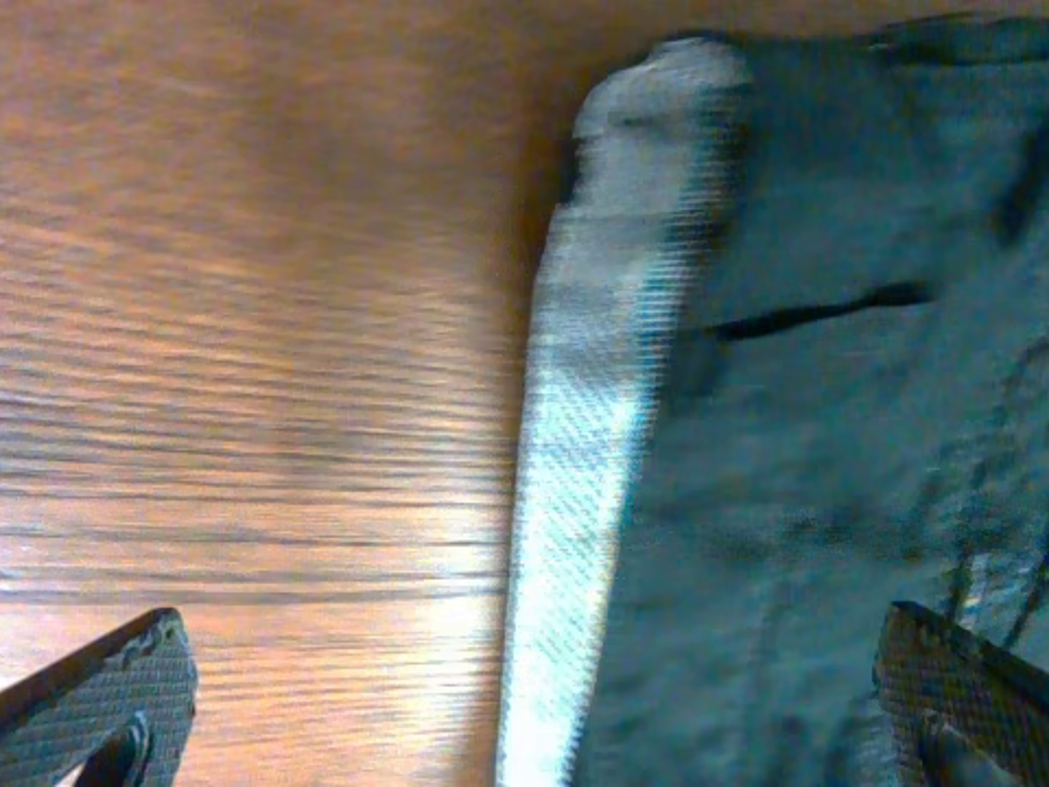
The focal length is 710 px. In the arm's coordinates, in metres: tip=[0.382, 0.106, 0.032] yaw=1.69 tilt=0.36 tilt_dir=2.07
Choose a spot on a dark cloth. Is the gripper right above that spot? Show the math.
Dark cloth: pixel (943, 438)
Where the gripper would land: (455, 495)
Gap right in the picture ≈ 0.119 m
Gap up in the picture ≈ -0.001 m
Picture right, in the arm's axes = (cos(yaw), sin(yaw)) = (cos(1.69), sin(1.69)) = (-0.119, 0.993)
Picture up, in the arm's axes = (-sin(yaw), cos(yaw)) = (-0.993, -0.119)
Move = gap right × picture right + gap up × picture up = 0.119 × (-0.119, 0.993) + (-0.001) × (-0.993, -0.119) = (-0.013, 0.118) m
Target = tip + move = (0.382, 0.106) + (-0.013, 0.118) = (0.369, 0.224) m
Distance to move = √((-0.013)² + 0.118²) = 0.119 m
Lined up (within 0.02 m)? 0.119 ≥ 0.02, so no
